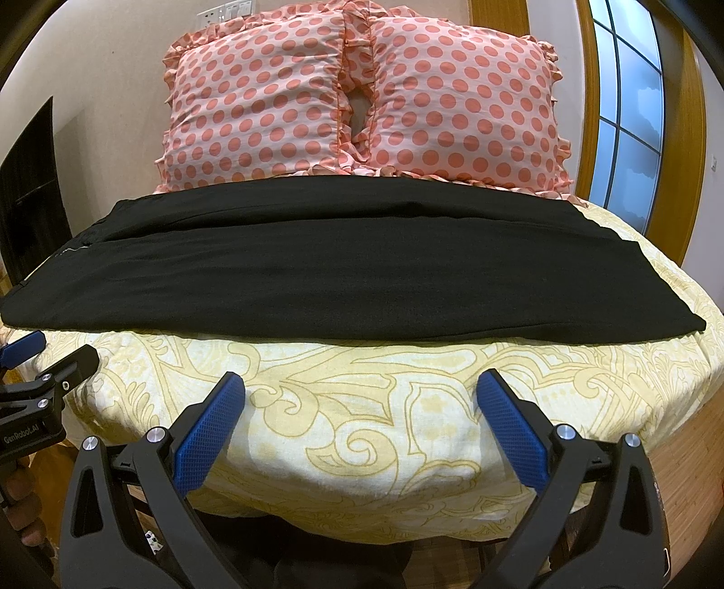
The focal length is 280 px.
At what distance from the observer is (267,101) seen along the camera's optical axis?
1.373 ft

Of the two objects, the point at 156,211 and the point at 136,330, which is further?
the point at 156,211

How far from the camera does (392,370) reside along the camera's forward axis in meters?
0.121

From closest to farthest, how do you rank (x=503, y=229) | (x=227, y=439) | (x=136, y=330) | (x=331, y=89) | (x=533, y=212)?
1. (x=227, y=439)
2. (x=136, y=330)
3. (x=503, y=229)
4. (x=533, y=212)
5. (x=331, y=89)

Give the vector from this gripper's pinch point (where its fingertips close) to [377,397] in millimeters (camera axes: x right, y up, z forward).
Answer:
(5, -5, -21)

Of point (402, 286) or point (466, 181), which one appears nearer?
point (402, 286)

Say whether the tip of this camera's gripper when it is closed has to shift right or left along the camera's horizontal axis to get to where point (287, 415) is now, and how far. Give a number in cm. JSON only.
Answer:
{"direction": "left", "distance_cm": 3.1}

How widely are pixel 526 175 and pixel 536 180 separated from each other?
0.082 ft

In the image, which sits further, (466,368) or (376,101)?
(376,101)

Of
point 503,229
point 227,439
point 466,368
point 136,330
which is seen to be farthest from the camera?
point 503,229

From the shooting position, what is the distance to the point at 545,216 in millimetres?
295

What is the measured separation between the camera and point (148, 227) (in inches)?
11.06

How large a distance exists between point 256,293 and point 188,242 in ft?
0.476

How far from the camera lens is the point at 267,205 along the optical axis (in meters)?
0.287

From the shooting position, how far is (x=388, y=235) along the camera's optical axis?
22.8 cm

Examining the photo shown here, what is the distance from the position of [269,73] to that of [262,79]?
0.020m

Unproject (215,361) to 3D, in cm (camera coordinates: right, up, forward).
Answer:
(-7.5, -3.4, 12.6)

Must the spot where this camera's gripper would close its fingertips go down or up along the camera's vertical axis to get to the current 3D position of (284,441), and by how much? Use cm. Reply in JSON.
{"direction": "down", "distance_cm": 1.9}

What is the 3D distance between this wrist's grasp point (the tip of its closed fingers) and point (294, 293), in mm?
66

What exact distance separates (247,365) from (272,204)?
216mm

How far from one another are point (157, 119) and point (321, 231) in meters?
0.744

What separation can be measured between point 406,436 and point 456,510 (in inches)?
1.80

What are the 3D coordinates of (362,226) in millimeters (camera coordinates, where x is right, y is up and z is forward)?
(1, 63, 247)

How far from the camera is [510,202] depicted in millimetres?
319

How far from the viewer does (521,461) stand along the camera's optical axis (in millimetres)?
64

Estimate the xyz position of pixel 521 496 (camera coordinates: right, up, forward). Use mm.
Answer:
(69, -87, 83)

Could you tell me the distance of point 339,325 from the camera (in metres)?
0.140
